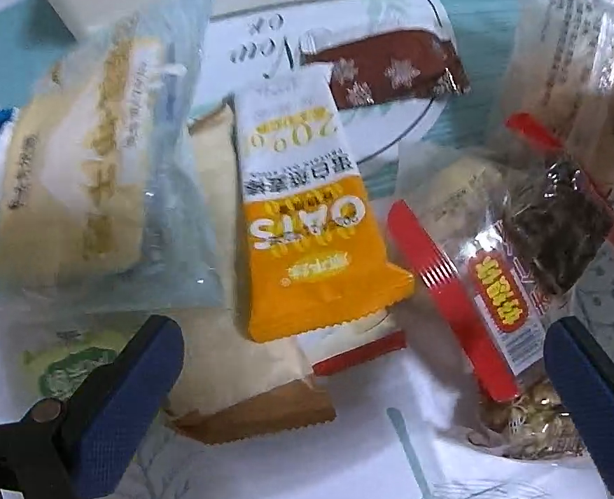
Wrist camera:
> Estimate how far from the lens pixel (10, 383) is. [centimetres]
16.7 cm
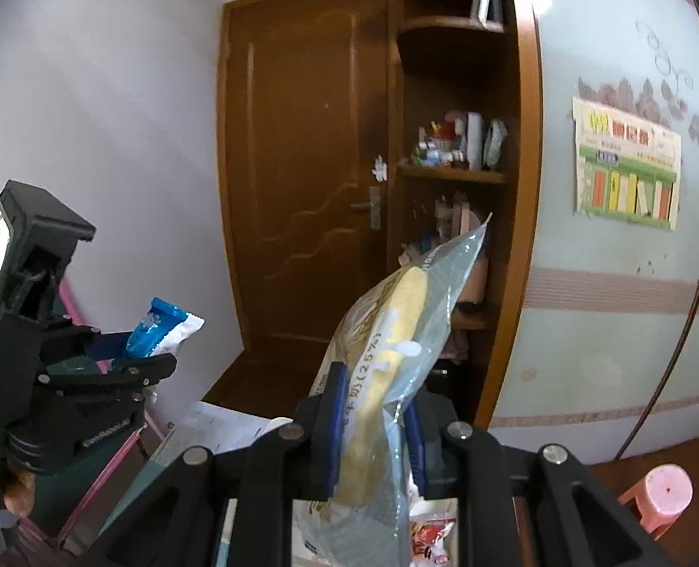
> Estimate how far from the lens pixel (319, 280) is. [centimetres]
158.0 cm
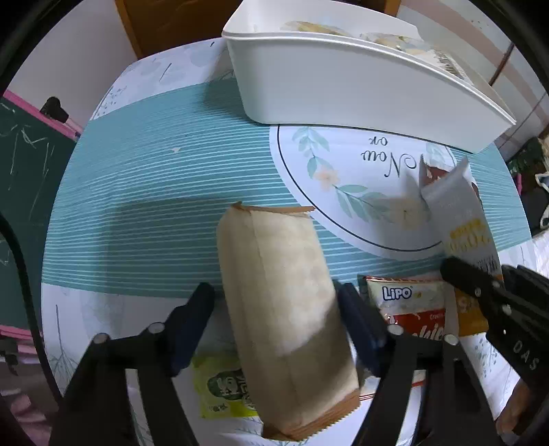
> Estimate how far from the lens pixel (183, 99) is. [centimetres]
18.2 cm
